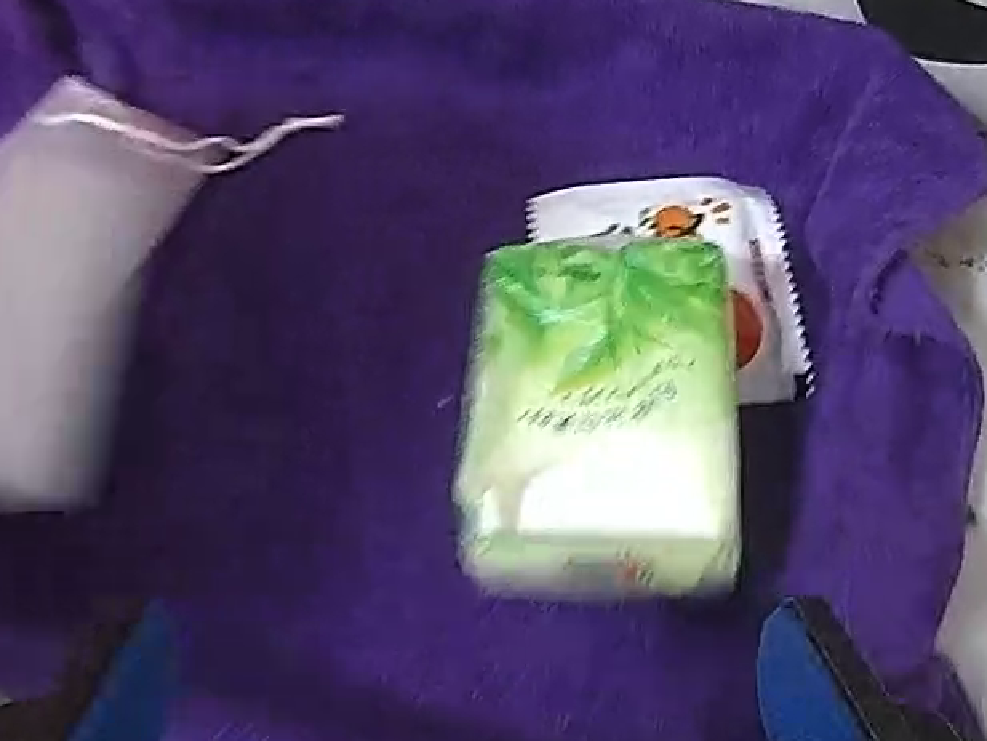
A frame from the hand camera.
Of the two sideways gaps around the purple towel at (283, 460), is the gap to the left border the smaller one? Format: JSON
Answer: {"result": "yes"}
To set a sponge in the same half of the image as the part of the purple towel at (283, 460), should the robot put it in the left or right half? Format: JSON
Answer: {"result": "left"}
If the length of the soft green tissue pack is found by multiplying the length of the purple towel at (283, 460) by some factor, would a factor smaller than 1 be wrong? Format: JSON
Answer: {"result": "no"}
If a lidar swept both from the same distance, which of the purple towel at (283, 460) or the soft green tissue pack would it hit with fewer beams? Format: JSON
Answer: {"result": "the soft green tissue pack"}
